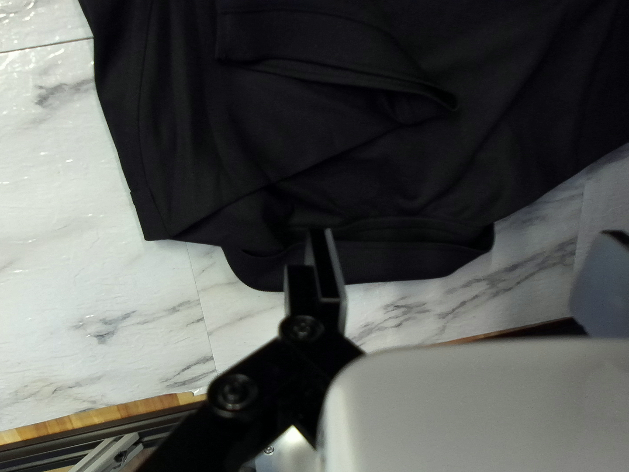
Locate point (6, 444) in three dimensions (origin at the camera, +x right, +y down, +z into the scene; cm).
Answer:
(-25.7, 17.5, 35.7)

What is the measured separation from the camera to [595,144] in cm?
35.4

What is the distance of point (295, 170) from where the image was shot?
11.72 inches

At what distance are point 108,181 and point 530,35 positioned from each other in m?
0.291

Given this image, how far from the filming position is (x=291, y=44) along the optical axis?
279 millimetres

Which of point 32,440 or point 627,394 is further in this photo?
point 32,440

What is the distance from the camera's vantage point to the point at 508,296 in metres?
0.408

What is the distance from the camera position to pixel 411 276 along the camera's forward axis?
342 millimetres

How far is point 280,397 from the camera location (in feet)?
0.320

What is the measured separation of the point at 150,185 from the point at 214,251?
7.4 cm

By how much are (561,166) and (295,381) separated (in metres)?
0.322

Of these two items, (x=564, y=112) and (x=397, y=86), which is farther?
(x=564, y=112)

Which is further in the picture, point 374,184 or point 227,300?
point 227,300

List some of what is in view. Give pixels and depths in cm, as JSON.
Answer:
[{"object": "t-shirt", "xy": [382, 175], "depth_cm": 32.4}]

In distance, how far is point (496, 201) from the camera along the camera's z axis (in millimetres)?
343

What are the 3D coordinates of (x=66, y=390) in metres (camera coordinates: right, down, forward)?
(-0.197, 0.123, 0.347)

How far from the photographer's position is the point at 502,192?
1.130ft
